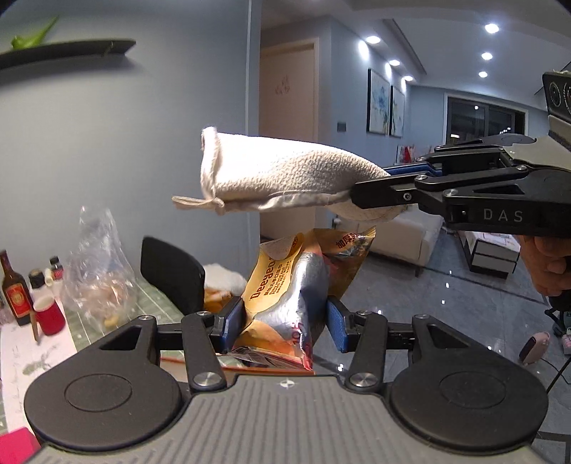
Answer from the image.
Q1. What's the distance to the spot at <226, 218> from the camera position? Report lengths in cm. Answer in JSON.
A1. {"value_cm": 141.6}

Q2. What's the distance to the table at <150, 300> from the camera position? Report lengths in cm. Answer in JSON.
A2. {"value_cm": 73.2}

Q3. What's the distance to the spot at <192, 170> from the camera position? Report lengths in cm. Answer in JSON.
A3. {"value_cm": 116.6}

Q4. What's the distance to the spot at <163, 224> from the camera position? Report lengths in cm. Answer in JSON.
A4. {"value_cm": 110.1}

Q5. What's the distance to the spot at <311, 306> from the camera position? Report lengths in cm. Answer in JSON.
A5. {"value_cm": 13.0}

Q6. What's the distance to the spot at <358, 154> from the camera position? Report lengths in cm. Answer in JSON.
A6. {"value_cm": 273.9}

